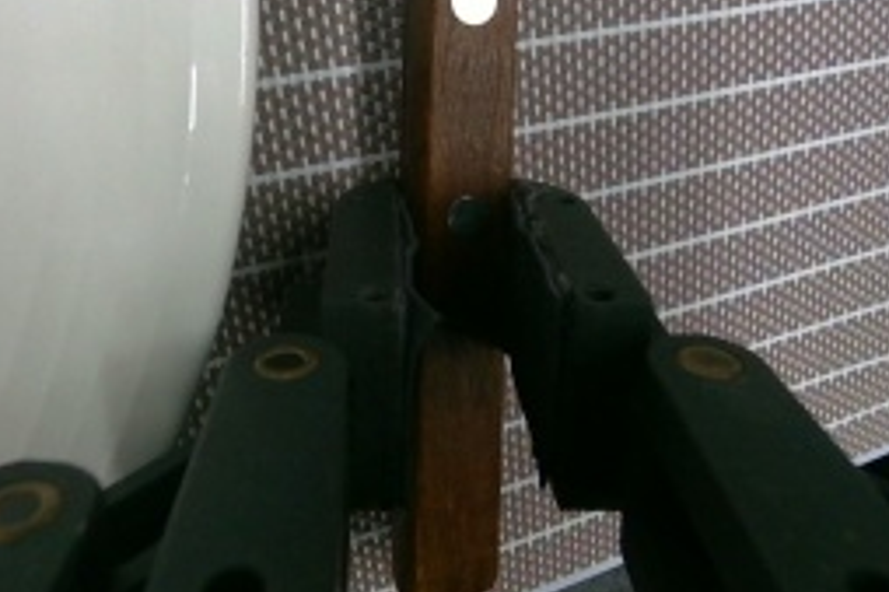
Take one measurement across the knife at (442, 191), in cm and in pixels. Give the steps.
True size ≈ 1.1 cm
Endpoints: (407, 191), (505, 193)
Apparent size = √((505 - 407)² + (193 - 191)²) = 98 px
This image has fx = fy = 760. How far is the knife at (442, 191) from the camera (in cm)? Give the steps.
Depth = focal length × true size / apparent size = 760 × 1.1 / 98 = 8.5 cm
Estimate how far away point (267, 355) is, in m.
0.069
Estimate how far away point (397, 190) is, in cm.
9.4
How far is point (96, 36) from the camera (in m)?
0.063
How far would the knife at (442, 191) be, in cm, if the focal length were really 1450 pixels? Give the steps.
Depth = focal length × true size / apparent size = 1450 × 1.1 / 98 = 16.3 cm
